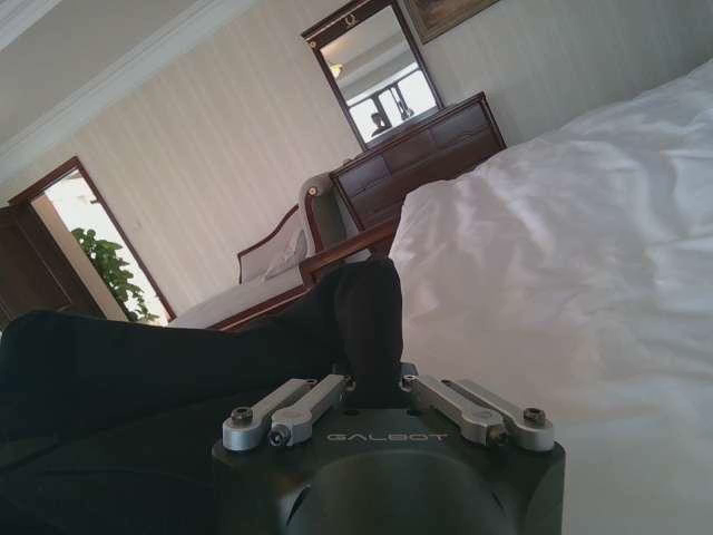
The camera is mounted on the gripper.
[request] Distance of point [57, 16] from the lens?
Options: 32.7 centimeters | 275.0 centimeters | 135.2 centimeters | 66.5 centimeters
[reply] 275.0 centimeters
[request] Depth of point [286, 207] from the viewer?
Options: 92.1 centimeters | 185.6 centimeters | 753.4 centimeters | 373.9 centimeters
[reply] 373.9 centimeters
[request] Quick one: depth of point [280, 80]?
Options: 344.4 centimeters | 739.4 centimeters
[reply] 344.4 centimeters
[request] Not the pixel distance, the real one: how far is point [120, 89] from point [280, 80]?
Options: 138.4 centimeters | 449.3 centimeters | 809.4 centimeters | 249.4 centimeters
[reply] 138.4 centimeters
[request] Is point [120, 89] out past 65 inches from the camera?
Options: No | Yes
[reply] Yes
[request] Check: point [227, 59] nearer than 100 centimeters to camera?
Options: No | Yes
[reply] No
